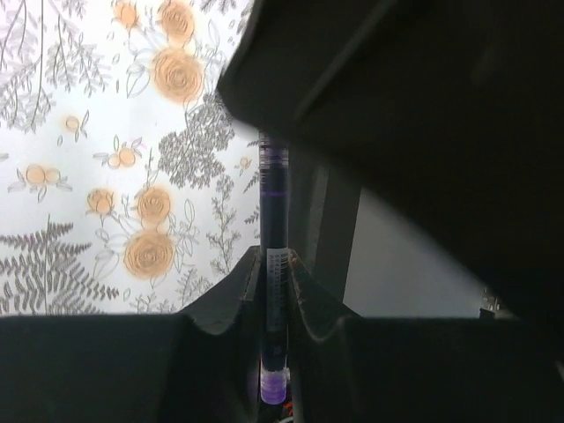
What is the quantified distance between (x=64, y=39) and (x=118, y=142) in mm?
74

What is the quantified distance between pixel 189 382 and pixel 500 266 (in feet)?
0.16

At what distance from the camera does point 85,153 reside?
0.25m

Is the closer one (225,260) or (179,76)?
(179,76)

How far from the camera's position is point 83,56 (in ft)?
0.78

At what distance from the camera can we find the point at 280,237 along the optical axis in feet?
0.38

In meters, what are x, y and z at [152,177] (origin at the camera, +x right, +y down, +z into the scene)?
(-0.098, -0.030, 0.277)

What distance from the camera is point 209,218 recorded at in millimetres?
309

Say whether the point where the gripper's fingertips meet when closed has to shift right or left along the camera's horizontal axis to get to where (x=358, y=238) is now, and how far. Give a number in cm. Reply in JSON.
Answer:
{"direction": "right", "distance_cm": 10.3}

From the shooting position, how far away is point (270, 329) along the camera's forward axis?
0.12m

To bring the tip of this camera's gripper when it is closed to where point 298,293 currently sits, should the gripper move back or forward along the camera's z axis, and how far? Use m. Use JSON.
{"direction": "back", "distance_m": 0.055}

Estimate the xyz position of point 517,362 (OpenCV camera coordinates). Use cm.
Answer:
(2.2, 1.3, 3.1)

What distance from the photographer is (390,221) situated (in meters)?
0.46

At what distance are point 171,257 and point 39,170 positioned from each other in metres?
0.12

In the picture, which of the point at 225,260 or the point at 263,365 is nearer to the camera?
the point at 263,365

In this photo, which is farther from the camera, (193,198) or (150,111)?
(193,198)

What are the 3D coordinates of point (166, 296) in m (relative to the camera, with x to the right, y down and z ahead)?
(-0.093, 0.070, 0.297)

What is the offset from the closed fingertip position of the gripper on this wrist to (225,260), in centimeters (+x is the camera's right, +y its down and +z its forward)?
(-4.5, 2.5, 17.5)

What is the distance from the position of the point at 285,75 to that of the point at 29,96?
0.23 m

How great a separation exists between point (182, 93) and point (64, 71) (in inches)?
3.28

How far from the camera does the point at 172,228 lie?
0.29 meters

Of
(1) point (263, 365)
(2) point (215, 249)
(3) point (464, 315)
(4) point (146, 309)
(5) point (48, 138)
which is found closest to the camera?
(1) point (263, 365)

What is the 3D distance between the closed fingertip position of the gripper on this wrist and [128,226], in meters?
0.17

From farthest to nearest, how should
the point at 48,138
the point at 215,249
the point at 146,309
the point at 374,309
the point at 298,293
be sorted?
the point at 374,309 > the point at 215,249 > the point at 146,309 > the point at 48,138 > the point at 298,293

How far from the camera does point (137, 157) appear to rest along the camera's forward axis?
0.27 m

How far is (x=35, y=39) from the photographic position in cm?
22.3

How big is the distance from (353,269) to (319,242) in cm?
7.2
